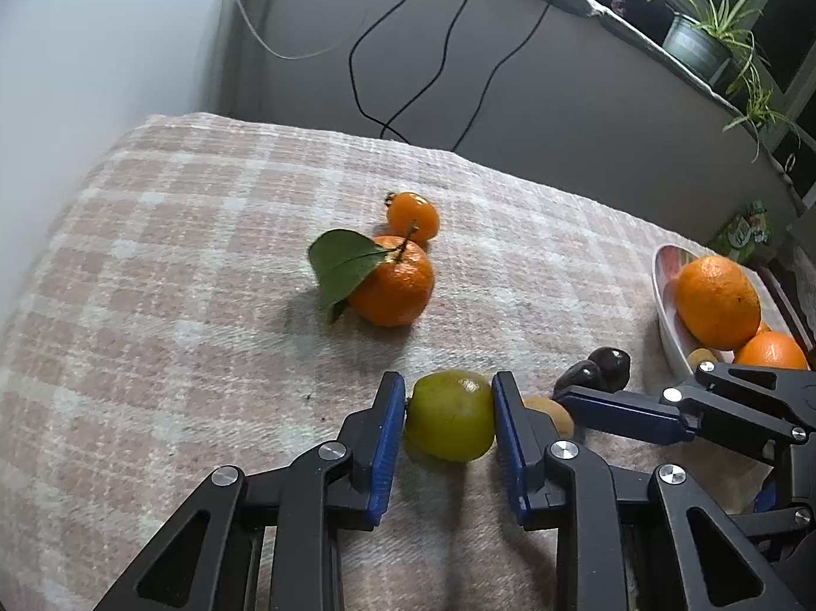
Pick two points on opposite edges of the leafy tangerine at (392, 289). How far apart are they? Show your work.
Physical size ≈ 3.7 cm
Endpoints: (377, 326), (413, 241)
Apparent size = √((413 − 377)² + (326 − 241)²) = 92 px
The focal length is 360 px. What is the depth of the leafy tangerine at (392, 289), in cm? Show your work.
Depth = focal length × physical size / apparent size = 360 × 3.7 / 92 = 14.5 cm
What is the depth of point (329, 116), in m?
0.462
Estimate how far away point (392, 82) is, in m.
0.437
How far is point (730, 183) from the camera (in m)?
0.683
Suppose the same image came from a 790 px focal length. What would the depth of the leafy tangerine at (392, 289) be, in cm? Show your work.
Depth = focal length × physical size / apparent size = 790 × 3.7 / 92 = 31.8 cm
